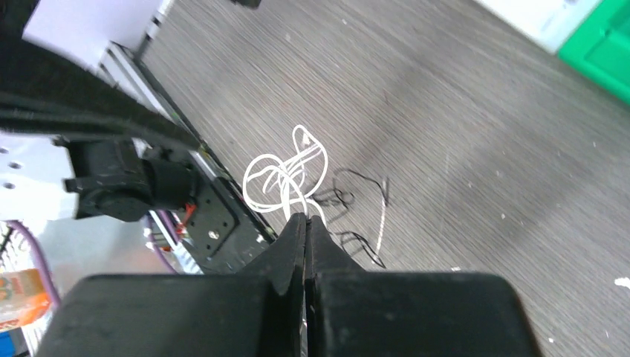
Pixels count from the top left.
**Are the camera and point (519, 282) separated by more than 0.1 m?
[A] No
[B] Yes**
[B] Yes

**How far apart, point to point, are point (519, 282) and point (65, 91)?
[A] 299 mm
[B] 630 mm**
[A] 299 mm

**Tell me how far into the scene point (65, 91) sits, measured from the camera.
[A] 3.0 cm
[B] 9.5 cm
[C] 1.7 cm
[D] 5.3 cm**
[B] 9.5 cm

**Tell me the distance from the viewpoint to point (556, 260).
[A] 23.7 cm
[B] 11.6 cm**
[A] 23.7 cm

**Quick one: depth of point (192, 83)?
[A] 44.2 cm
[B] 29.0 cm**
[A] 44.2 cm

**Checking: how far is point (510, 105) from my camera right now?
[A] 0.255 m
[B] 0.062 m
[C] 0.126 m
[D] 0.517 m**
[A] 0.255 m

